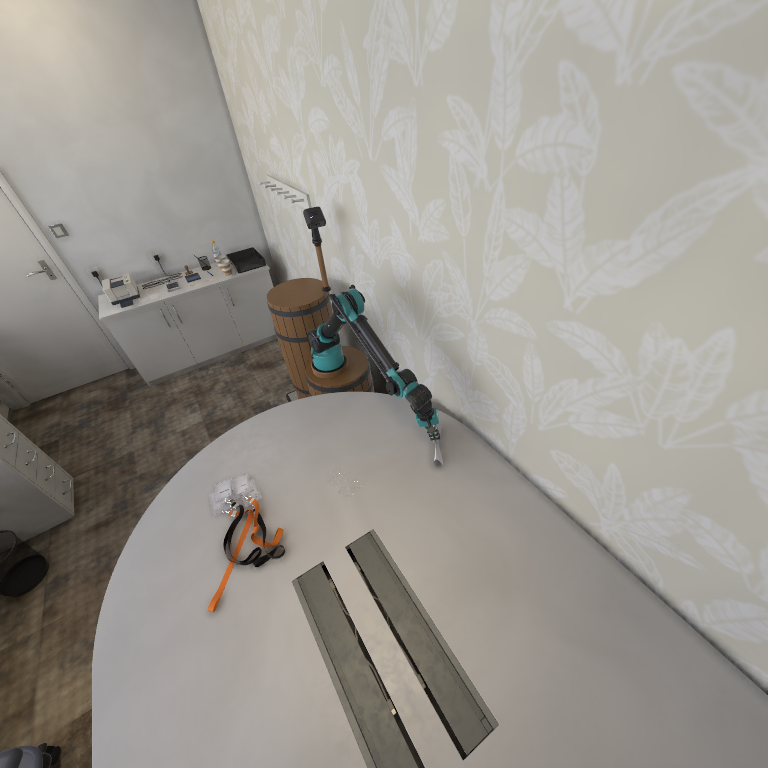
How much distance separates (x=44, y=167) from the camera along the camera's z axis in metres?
2.432

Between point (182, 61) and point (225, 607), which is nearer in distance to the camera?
point (225, 607)

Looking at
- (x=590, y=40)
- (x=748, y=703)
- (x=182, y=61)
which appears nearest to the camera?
(x=590, y=40)

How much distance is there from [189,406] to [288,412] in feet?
5.369

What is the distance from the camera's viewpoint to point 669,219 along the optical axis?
2.253 feet

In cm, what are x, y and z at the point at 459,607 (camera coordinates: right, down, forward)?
(23.0, 68.2, 110.0)

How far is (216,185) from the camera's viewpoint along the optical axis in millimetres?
3001

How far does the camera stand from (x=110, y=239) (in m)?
2.822

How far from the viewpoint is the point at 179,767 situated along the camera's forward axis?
0.890 m

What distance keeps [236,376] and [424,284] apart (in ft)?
7.555

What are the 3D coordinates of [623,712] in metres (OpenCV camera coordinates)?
(0.600, 0.822, 0.903)

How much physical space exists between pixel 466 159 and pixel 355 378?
3.790 feet

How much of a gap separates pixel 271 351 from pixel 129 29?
233.4 cm

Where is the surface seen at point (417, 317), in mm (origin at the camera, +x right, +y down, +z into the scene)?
(152, -302, 1635)

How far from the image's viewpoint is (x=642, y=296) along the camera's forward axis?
0.784 metres

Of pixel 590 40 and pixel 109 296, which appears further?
pixel 109 296

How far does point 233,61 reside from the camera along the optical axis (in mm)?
2282

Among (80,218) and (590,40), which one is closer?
(590,40)

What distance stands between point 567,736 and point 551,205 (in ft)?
4.244

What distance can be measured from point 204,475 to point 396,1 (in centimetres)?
175.3

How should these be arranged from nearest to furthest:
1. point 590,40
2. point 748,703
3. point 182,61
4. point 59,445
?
point 590,40 → point 748,703 → point 182,61 → point 59,445

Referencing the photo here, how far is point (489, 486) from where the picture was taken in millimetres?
1396

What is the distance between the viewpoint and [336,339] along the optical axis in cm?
186.3
